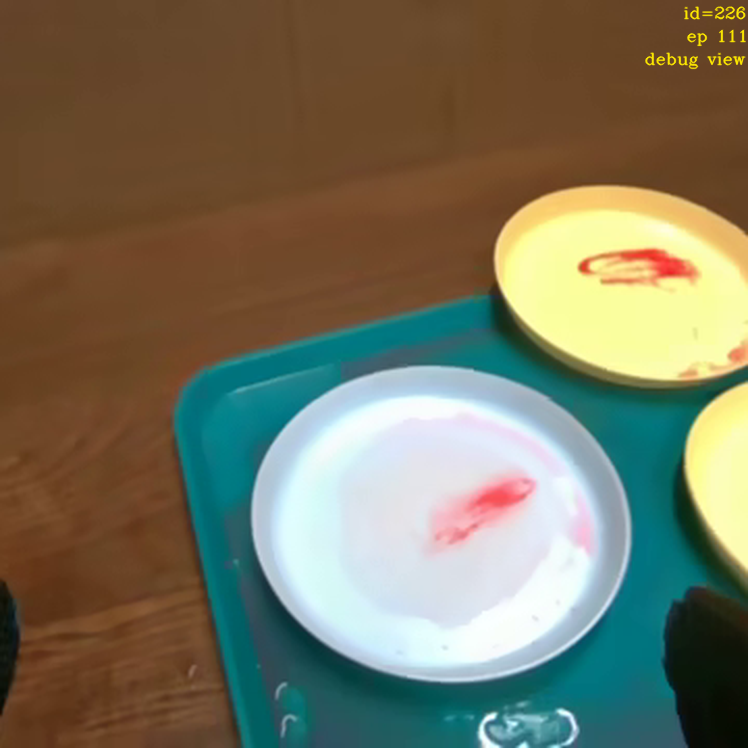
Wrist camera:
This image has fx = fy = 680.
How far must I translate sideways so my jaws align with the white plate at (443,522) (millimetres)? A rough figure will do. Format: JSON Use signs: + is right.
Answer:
{"right_mm": 53}
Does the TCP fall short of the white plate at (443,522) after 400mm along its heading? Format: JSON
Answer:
{"estimate": false}
